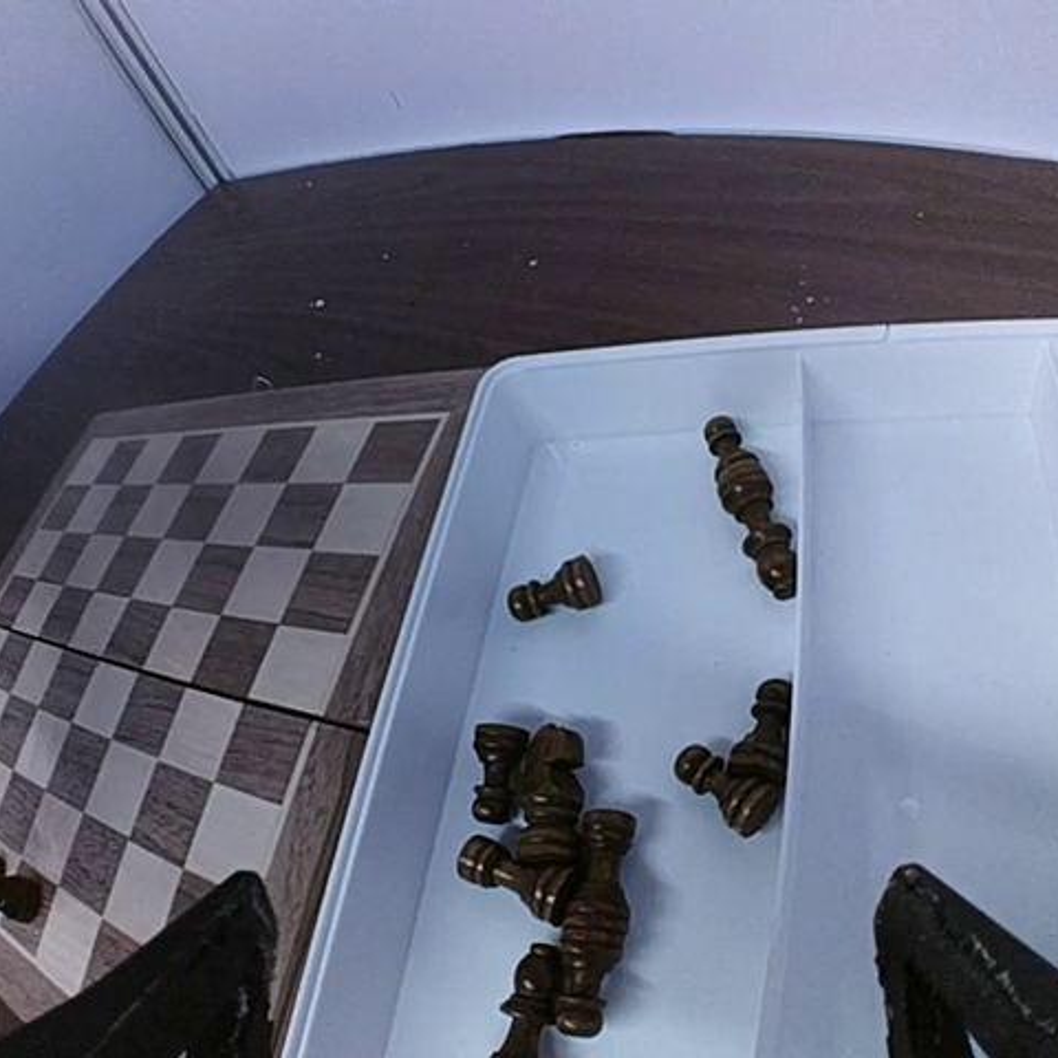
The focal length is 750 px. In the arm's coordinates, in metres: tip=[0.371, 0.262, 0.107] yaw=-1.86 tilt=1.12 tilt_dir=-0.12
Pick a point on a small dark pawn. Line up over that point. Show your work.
Small dark pawn: at (499, 743)
Spot straight below the gripper: (698, 968)
Error right in the image: about -0.047 m
Error up in the image: about 0.062 m
Image right, in the arm's axes = (cos(yaw), sin(yaw)) = (cos(-1.86), sin(-1.86)) = (-0.285, -0.958)
Image up, in the arm's axes = (-sin(yaw), cos(yaw)) = (0.958, -0.285)
Move = error right * image right + error up * image up = -0.047 * (-0.285, -0.958) + 0.062 * (0.958, -0.285) = (0.073, 0.027) m
Target = tip + move = (0.371, 0.262) + (0.073, 0.027) = (0.444, 0.289) m
Length of the move = sqrt(0.073^2 + 0.027^2) = 0.078 m
Lined up to begin with (within 0.02 m)? 0.078 >= 0.02, so no
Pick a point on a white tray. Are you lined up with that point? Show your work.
White tray: at (979, 474)
Spot straight below the gripper: (698, 968)
Error right in the image: about 0.104 m
Error up in the image: about 0.127 m
Image right, in the arm's axes = (cos(yaw), sin(yaw)) = (cos(-1.86), sin(-1.86)) = (-0.285, -0.958)
Image up, in the arm's axes = (-sin(yaw), cos(yaw)) = (0.958, -0.285)
Move = error right * image right + error up * image up = 0.104 * (-0.285, -0.958) + 0.127 * (0.958, -0.285) = (0.092, -0.136) m
Target = tip + move = (0.371, 0.262) + (0.092, -0.136) = (0.463, 0.126) m
Length of the move = sqrt(0.092^2 + (-0.136)^2) = 0.164 m
Lined up (within 0.02 m)? 0.164 >= 0.02, so no
